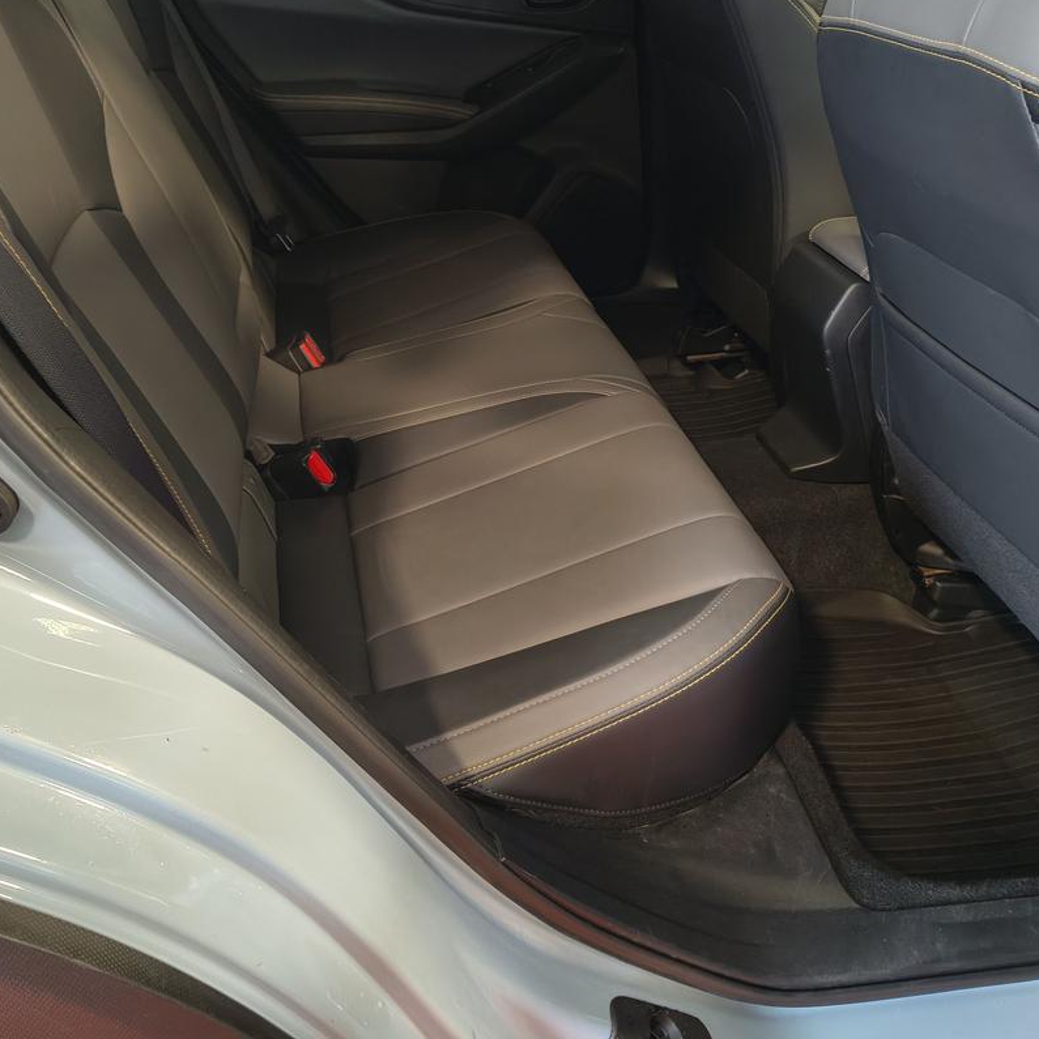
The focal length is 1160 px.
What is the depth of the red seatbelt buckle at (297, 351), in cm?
156.5
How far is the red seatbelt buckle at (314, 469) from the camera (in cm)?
129.0
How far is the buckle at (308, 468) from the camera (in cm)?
129.0
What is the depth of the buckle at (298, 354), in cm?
156.5
